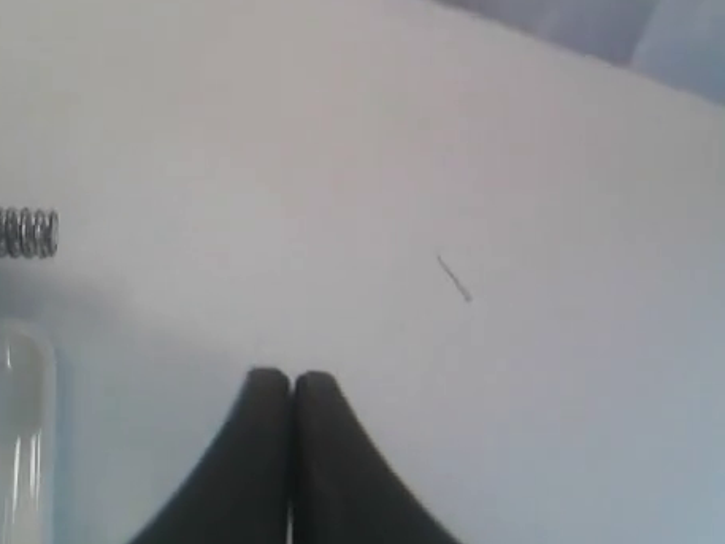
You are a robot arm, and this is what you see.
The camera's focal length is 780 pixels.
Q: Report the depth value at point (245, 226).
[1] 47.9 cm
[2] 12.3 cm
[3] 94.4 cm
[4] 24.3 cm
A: [1] 47.9 cm
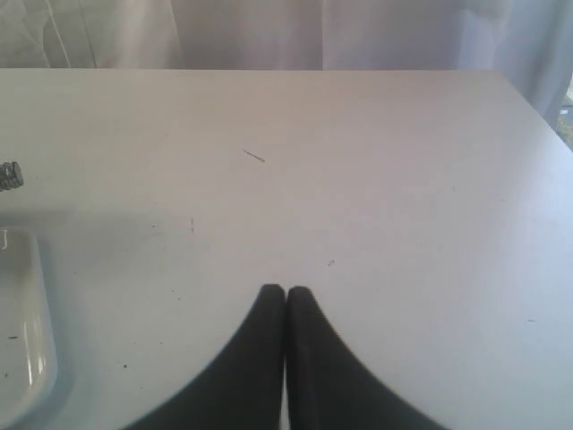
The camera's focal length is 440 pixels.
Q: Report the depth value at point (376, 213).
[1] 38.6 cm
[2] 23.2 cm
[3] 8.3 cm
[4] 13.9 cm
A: [1] 38.6 cm
